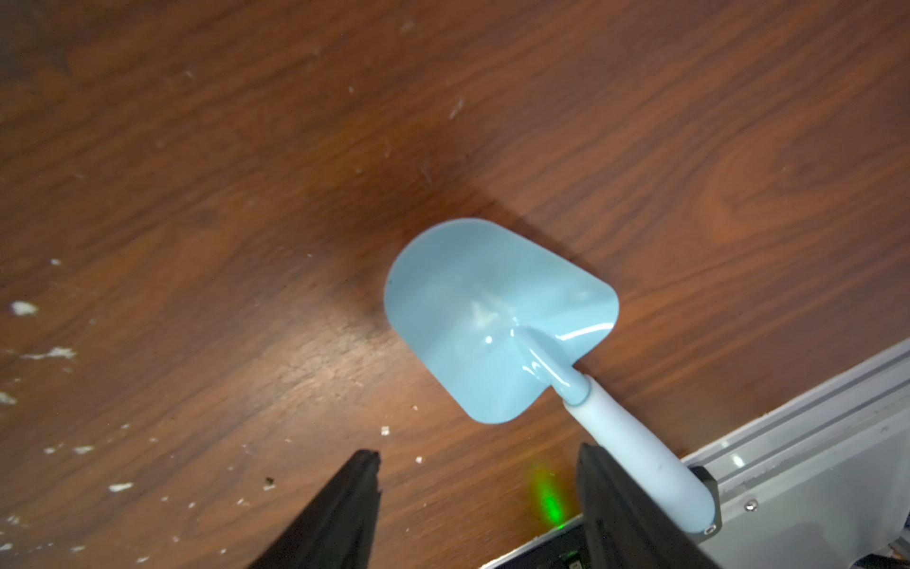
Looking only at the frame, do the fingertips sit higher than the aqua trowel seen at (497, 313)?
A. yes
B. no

B

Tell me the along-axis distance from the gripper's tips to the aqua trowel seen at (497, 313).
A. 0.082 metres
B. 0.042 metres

B

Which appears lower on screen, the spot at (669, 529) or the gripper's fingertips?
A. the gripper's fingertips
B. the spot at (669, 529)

B

